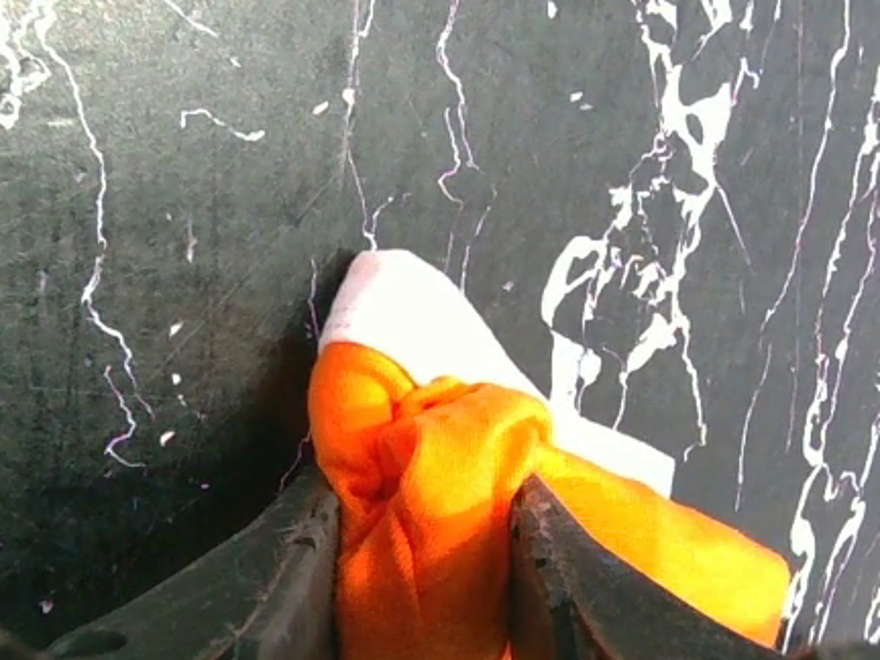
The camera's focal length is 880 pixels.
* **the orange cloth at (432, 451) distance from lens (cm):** 12.5
